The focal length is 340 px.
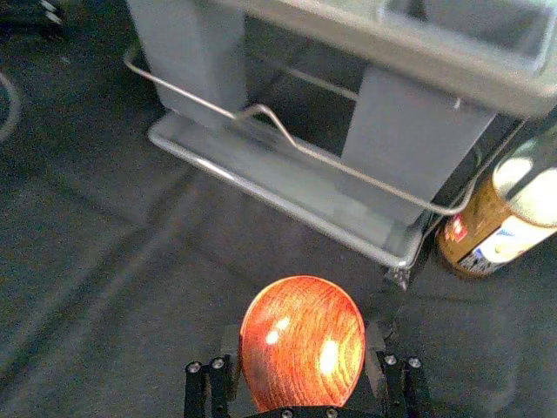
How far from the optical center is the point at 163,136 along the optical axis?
294 millimetres

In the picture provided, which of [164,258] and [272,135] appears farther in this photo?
[272,135]

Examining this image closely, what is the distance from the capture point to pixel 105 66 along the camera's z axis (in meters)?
0.348

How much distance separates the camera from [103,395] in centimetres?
21.4

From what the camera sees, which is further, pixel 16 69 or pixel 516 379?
pixel 16 69

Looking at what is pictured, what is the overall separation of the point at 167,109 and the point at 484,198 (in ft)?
0.888

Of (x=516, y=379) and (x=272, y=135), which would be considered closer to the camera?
(x=516, y=379)

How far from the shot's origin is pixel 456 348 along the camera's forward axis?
0.757 feet

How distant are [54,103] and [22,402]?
250mm

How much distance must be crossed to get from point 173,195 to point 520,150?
0.766 ft

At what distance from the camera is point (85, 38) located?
368 millimetres

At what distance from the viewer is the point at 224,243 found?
258 mm

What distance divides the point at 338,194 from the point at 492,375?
161mm

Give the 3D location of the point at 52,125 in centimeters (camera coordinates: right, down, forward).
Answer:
(-20.3, -7.6, 30.6)

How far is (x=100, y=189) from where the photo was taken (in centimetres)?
27.7

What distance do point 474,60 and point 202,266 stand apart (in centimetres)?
20.3

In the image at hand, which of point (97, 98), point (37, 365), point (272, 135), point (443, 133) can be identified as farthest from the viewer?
point (97, 98)

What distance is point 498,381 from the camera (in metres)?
0.223

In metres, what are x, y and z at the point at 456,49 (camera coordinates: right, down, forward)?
(0.067, -0.060, 0.127)

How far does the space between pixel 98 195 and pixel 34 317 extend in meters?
0.098

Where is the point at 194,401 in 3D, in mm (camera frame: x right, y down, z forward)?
(-29, 67, 118)

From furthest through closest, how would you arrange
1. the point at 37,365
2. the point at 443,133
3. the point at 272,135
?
the point at 272,135 → the point at 37,365 → the point at 443,133

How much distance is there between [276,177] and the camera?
280 millimetres
